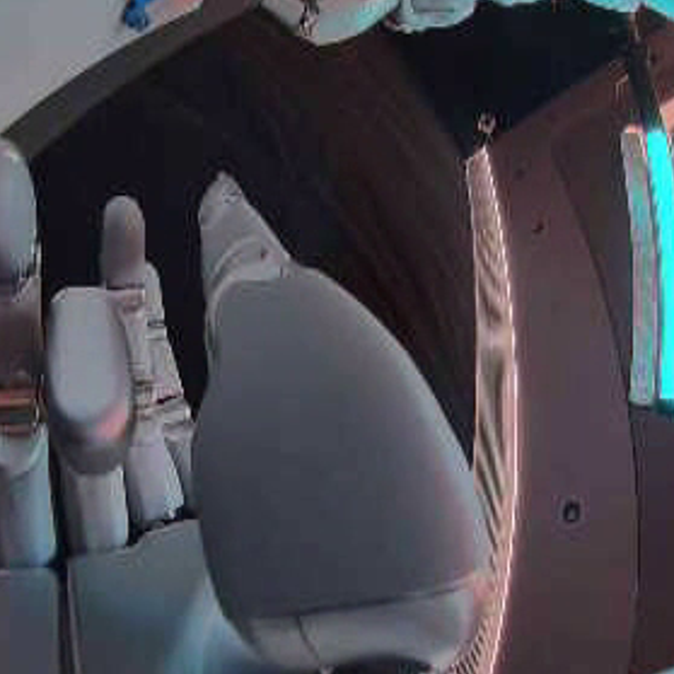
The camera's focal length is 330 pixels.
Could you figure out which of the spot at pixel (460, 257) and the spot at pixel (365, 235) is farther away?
In terms of distance to the camera, between the spot at pixel (460, 257) and the spot at pixel (365, 235) the larger belongs to the spot at pixel (460, 257).
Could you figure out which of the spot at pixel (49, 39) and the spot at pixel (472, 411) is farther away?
In terms of distance to the camera, between the spot at pixel (49, 39) and the spot at pixel (472, 411) the larger belongs to the spot at pixel (472, 411).
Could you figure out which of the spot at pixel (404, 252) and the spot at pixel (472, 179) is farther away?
In terms of distance to the camera, between the spot at pixel (404, 252) and the spot at pixel (472, 179) the larger belongs to the spot at pixel (472, 179).
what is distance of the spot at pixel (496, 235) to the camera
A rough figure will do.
Seen from the camera, the spot at pixel (496, 235) lies at a depth of 2.4 metres.
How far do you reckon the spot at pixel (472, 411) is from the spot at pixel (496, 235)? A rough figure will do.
The vector from the spot at pixel (472, 411) to the spot at pixel (496, 235) has a length of 1.1 metres.
